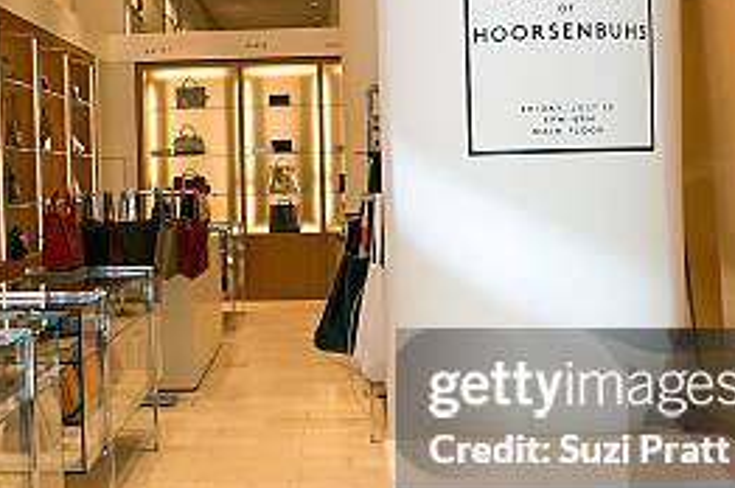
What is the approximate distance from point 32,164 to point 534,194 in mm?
8349

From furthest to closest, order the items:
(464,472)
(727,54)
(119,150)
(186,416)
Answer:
(119,150) > (186,416) > (727,54) > (464,472)

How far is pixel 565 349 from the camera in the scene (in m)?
2.43

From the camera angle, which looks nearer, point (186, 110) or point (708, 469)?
point (708, 469)

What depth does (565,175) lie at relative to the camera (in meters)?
2.40

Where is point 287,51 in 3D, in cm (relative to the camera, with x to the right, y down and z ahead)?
(-87, -208, 1371)

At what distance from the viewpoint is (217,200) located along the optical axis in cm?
1446

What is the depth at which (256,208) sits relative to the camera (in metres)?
14.5

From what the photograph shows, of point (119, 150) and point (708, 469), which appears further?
point (119, 150)

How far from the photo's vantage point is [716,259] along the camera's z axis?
123 inches

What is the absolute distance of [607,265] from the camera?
2.43 metres

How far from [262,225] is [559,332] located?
1218cm

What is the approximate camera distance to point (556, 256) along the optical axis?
242 centimetres

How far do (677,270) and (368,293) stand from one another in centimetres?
222

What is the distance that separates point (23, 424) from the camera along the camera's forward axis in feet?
12.6

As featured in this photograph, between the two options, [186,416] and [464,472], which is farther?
[186,416]

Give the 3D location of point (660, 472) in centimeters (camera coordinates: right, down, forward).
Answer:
(52, 41, 235)

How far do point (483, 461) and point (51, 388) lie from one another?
229 centimetres

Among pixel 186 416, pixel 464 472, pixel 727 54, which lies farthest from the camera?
pixel 186 416

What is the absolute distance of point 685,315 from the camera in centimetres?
268

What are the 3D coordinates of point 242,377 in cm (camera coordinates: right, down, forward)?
(-87, 93, 886)

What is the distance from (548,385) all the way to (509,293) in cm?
19

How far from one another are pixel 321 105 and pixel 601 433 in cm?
1208
